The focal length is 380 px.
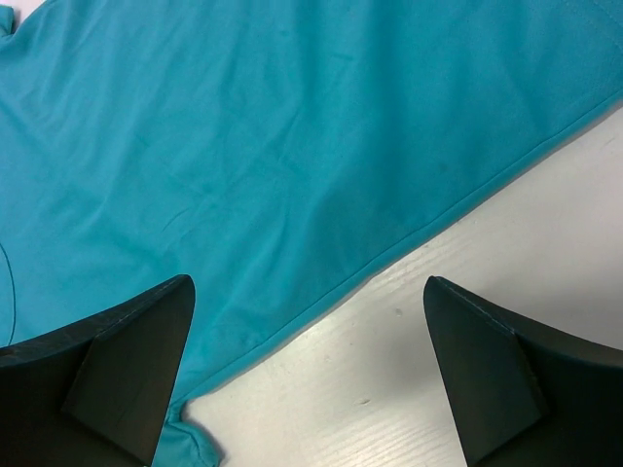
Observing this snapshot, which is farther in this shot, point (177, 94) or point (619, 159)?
point (177, 94)

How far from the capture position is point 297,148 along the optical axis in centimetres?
26.3

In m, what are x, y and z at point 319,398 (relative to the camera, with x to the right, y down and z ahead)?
(0.007, 0.105, 0.240)

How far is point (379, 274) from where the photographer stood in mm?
235

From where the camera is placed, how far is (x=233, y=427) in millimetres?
261

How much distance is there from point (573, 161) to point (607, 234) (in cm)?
4.2

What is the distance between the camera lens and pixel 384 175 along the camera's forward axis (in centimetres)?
23.8

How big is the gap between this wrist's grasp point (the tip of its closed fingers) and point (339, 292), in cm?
9.6

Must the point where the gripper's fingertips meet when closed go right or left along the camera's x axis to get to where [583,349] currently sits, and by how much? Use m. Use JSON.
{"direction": "right", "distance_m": 0.057}

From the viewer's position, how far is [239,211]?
0.905 ft

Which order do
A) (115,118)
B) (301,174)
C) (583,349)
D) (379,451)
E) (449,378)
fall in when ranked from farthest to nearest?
(115,118), (301,174), (379,451), (449,378), (583,349)

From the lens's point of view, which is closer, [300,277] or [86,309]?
[300,277]

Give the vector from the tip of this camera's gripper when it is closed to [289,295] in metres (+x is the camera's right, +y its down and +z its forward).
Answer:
(-0.010, 0.023, 0.103)

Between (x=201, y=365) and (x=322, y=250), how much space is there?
120 mm

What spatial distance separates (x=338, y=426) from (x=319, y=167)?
16.4 cm

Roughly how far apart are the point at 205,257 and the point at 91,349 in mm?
203

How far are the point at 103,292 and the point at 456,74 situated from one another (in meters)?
0.31

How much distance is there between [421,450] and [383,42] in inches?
9.85

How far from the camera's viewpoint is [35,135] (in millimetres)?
376

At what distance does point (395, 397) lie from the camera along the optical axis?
0.732 feet

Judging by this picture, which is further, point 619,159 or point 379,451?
point 379,451

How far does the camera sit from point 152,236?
305 mm

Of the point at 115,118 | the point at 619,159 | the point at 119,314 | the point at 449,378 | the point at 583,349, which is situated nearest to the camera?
the point at 583,349

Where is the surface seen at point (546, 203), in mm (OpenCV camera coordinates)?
(128, -15, 205)

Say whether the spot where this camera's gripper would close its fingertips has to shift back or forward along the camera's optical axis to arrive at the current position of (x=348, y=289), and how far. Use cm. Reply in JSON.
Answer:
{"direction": "forward", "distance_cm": 9.1}

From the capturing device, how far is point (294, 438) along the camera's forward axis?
0.24 metres

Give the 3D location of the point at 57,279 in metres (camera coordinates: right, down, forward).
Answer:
(-0.226, 0.043, 0.341)
